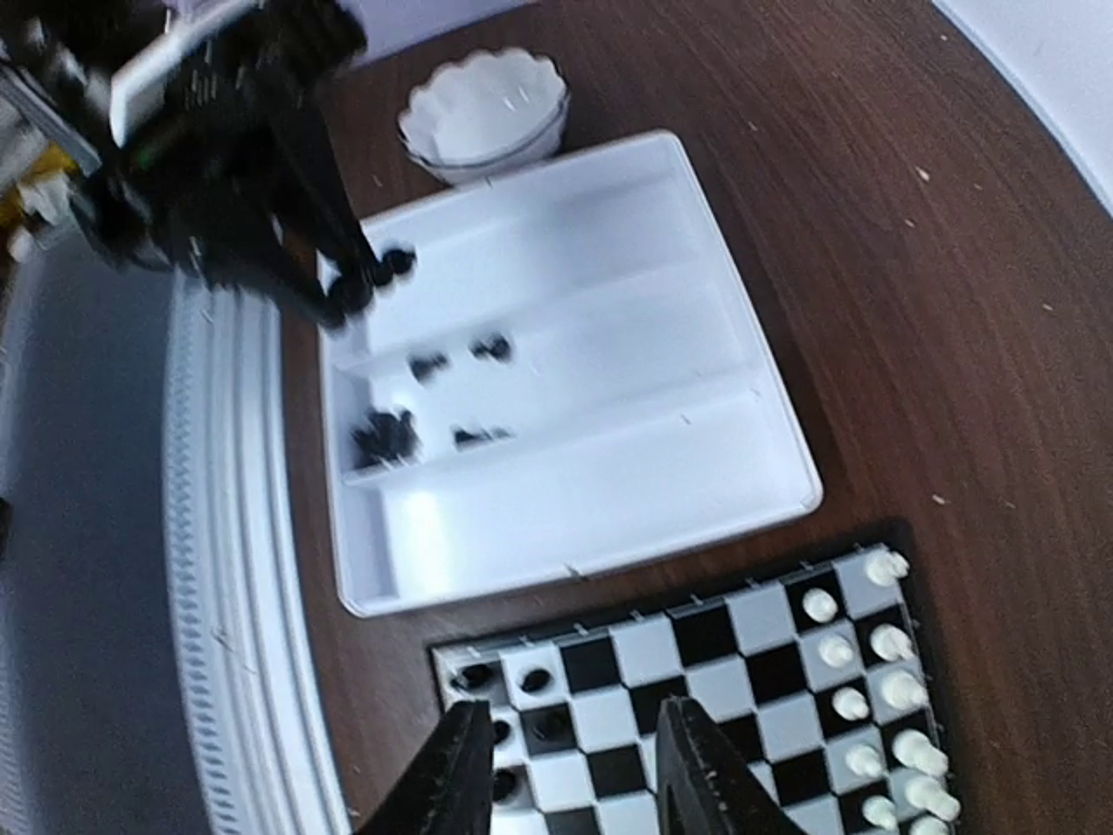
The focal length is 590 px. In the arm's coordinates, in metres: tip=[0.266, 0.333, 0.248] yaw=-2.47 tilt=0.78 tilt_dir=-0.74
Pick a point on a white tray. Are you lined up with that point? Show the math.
White tray: pixel (639, 395)
Where the gripper would land if lowered straight down: (639, 655)
Offset right in the picture ~ 0.005 m
Offset up in the picture ~ 0.152 m
Picture right, in the arm's axes = (cos(yaw), sin(yaw)) = (cos(-2.47), sin(-2.47)) = (-0.783, -0.622)
Picture up, in the arm's axes = (-sin(yaw), cos(yaw)) = (0.622, -0.783)
Move = offset right * picture right + offset up * picture up = 0.005 * (-0.783, -0.622) + 0.152 * (0.622, -0.783) = (0.091, -0.122) m
Target = tip + move = (0.266, 0.333) + (0.091, -0.122) = (0.357, 0.211) m
Length of the move = sqrt(0.091**2 + (-0.122)**2) = 0.152 m
Lined up (within 0.02 m)? 0.152 >= 0.02, so no
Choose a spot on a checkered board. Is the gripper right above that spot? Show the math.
Checkered board: pixel (739, 651)
Where the gripper would land if lowered straight down: (639, 655)
Offset right in the picture ~ 0.054 m
Offset up in the picture ~ -0.001 m
Picture right, in the arm's axes = (cos(yaw), sin(yaw)) = (cos(-2.47), sin(-2.47)) = (-0.783, -0.622)
Picture up, in the arm's axes = (-sin(yaw), cos(yaw)) = (0.622, -0.783)
Move = offset right * picture right + offset up * picture up = 0.054 * (-0.783, -0.622) + (-0.001) * (0.622, -0.783) = (-0.043, -0.033) m
Target = tip + move = (0.266, 0.333) + (-0.043, -0.033) = (0.223, 0.300) m
Length of the move = sqrt((-0.043)**2 + (-0.033)**2) = 0.054 m
Lined up (within 0.02 m)? 0.054 >= 0.02, so no
